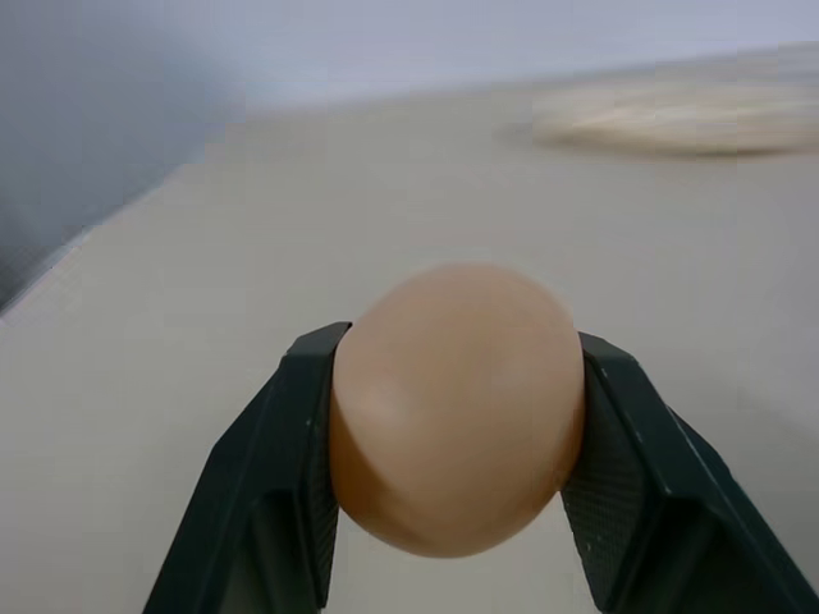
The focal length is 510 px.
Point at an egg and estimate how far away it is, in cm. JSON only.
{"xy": [454, 409], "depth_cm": 6.6}
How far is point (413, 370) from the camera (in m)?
0.069
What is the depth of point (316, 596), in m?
0.068
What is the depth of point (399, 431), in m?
0.067
